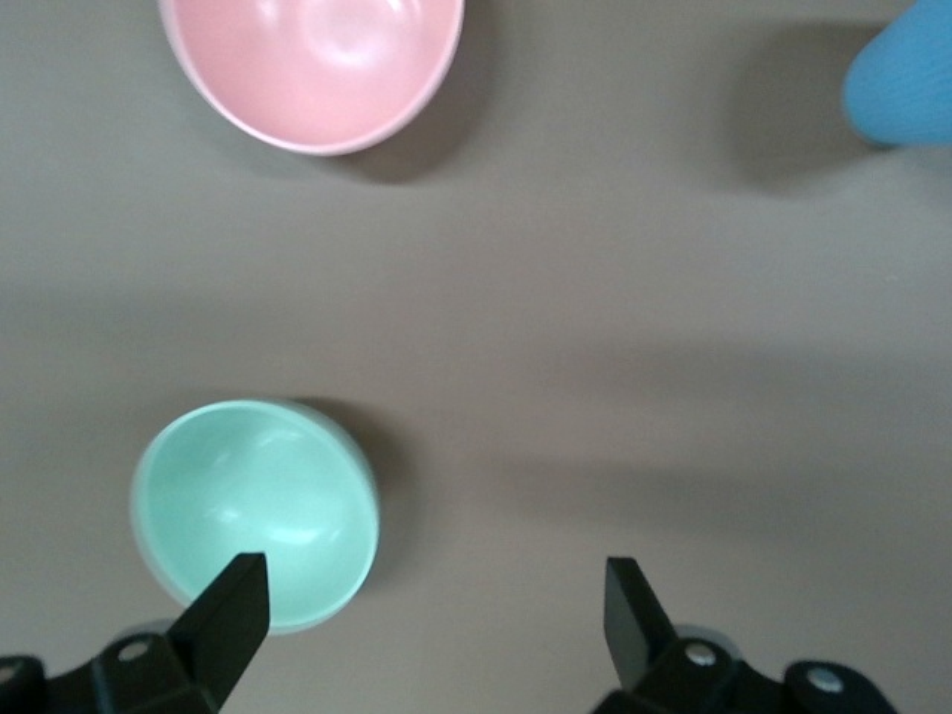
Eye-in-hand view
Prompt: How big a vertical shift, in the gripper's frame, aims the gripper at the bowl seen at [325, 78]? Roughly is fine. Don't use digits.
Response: nineteen centimetres up

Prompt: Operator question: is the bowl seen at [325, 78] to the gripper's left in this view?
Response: yep

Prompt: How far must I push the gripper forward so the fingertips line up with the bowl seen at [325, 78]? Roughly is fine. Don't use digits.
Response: fifteen centimetres

